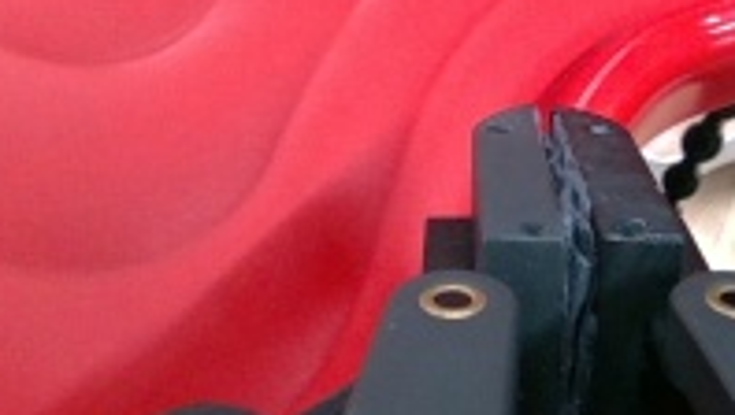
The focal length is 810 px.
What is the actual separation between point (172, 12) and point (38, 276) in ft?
0.137

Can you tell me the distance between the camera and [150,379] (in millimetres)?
119

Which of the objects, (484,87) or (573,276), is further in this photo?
(484,87)

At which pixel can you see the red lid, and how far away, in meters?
[139, 53], 0.121 meters

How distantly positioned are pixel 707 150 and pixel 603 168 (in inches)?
9.74

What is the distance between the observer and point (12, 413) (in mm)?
114

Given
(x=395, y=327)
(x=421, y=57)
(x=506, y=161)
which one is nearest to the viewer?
(x=395, y=327)

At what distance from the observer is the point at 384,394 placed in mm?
63

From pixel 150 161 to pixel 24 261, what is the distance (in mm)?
21

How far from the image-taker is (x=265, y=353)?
12.4 centimetres

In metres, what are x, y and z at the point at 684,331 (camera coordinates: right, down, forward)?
(0.028, 0.011, 0.069)

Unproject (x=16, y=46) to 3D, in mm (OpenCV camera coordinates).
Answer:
(-47, -22, 115)

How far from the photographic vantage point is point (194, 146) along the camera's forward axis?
123 mm

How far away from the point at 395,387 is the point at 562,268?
0.079ft

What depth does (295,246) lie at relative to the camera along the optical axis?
12.7cm

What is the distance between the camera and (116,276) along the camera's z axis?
119 mm

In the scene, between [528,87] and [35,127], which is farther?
[528,87]

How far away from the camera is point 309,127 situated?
5.08 inches
